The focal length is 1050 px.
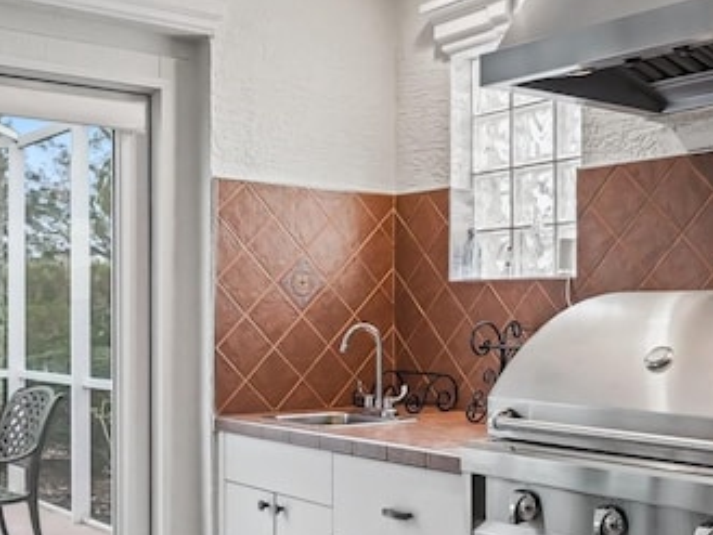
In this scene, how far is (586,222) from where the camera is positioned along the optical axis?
114 inches

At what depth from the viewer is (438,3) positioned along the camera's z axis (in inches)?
133

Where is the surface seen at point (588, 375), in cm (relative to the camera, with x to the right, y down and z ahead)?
(48, 22, 213)

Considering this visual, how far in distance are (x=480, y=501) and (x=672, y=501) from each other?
0.57 m

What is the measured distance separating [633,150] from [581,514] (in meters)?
1.17

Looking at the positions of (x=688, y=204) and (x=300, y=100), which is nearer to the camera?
(x=688, y=204)

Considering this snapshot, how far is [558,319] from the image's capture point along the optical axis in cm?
241

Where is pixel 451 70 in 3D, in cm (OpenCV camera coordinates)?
(31, -64, 345)

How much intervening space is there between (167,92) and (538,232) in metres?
1.20

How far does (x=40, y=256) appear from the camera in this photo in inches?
121

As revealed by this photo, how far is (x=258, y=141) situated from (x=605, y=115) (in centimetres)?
110

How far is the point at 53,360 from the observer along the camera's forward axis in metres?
3.09

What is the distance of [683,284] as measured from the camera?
8.58 ft

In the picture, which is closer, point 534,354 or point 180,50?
point 534,354

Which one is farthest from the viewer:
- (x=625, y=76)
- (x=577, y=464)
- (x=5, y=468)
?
(x=5, y=468)

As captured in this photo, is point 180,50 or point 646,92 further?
point 180,50

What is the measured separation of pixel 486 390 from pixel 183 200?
110 centimetres

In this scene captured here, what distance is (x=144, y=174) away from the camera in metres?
3.25

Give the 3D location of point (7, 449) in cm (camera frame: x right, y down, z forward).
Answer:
(-98, 51, 301)

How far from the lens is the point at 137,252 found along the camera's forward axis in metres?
3.24

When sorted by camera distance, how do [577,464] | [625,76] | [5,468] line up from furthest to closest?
[5,468], [625,76], [577,464]

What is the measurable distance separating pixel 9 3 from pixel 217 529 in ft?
5.31

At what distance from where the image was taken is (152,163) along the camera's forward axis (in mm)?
3260
